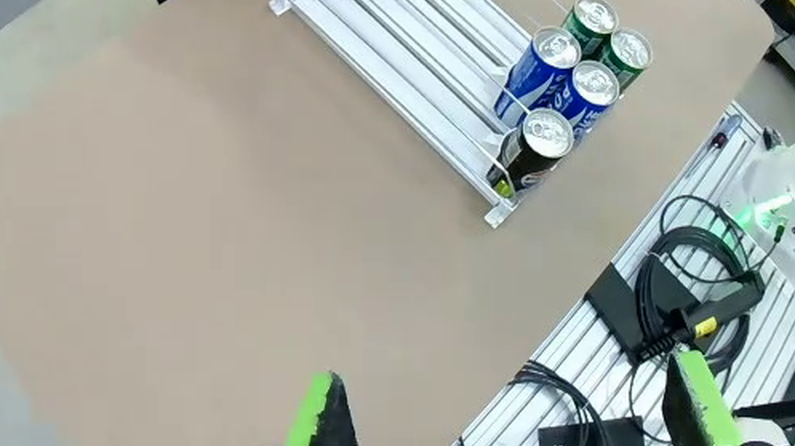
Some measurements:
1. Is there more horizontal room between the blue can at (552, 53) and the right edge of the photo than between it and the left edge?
No.
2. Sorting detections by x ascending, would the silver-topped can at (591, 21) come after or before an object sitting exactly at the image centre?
After.
